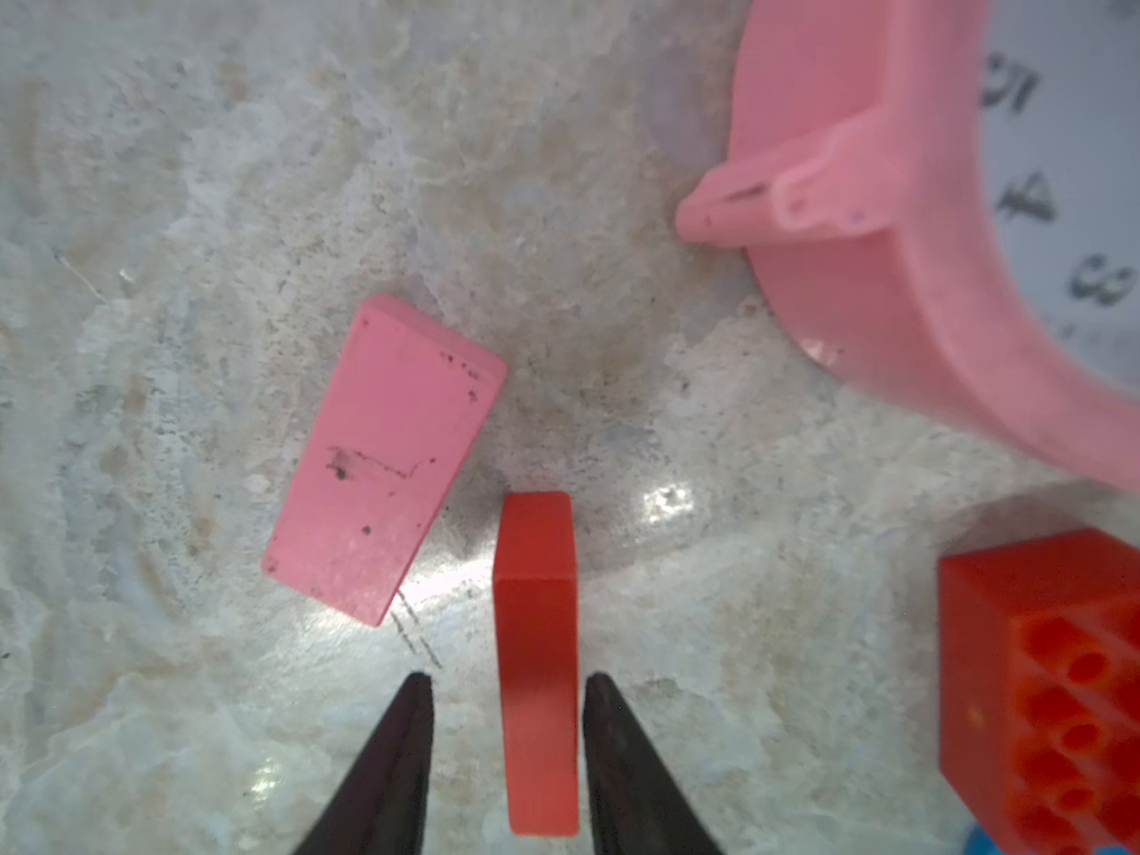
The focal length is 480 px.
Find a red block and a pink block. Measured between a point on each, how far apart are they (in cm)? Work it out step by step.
Red block: pixel (1077, 639), depth ≈ 9.1 cm
Pink block: pixel (417, 384), depth ≈ 9.0 cm
Offset across the image ≈ 13.4 cm
Depth offset = 9.1 - 9.0 = 0.1 cm
Straight-line distance = sqrt(offset across the image^2 + depth offset^2) = sqrt(13.4^2 + 0.1^2) = 13.4 cm
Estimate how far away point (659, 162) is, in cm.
9.1
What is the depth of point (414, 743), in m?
0.077
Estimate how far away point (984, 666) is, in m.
0.102
